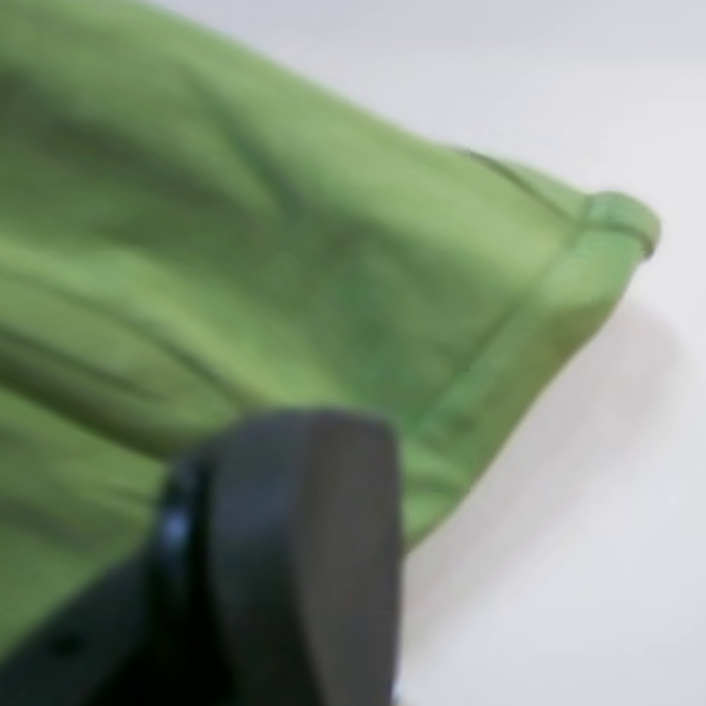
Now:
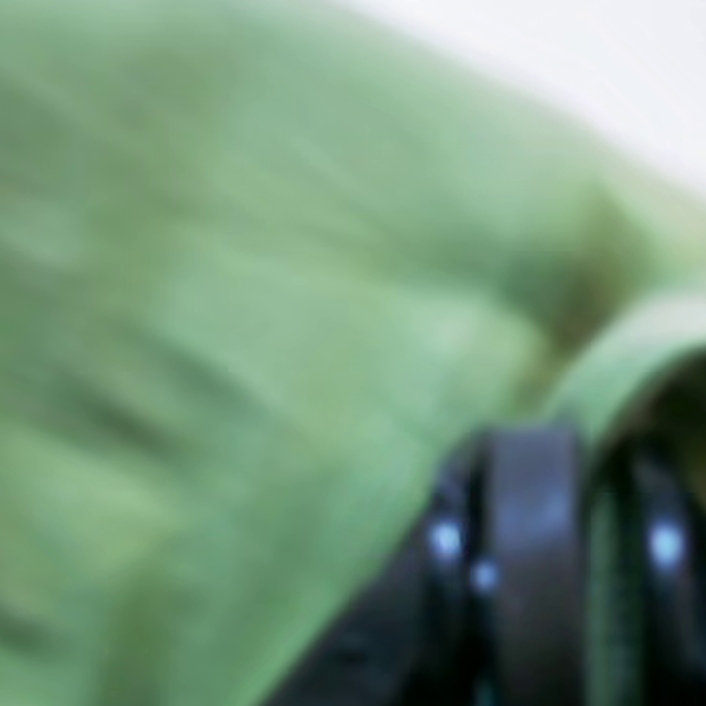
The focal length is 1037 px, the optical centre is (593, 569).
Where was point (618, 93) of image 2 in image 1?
out of view
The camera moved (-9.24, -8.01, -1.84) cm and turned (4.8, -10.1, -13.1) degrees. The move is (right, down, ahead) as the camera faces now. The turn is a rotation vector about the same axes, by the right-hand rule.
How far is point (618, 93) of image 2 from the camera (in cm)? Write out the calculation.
Same point in image 1: out of view, so can't triangulate
Depth ~ 20.5 cm
